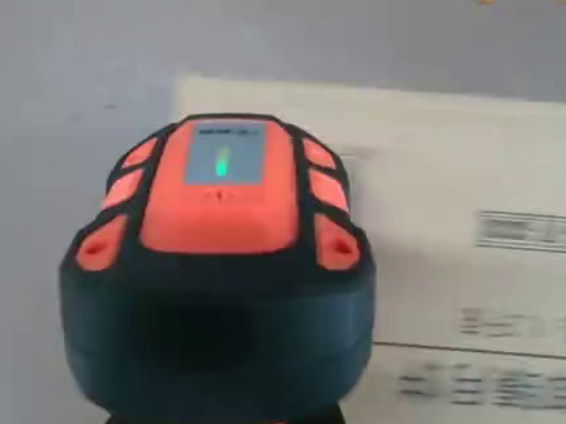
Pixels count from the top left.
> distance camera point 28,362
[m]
0.453 meters
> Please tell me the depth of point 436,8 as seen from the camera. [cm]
43.4 centimeters
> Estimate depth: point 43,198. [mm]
442 millimeters
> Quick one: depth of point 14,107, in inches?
17.2 inches
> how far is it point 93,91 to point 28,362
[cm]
25.5 centimeters
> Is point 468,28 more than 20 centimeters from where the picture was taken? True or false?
true
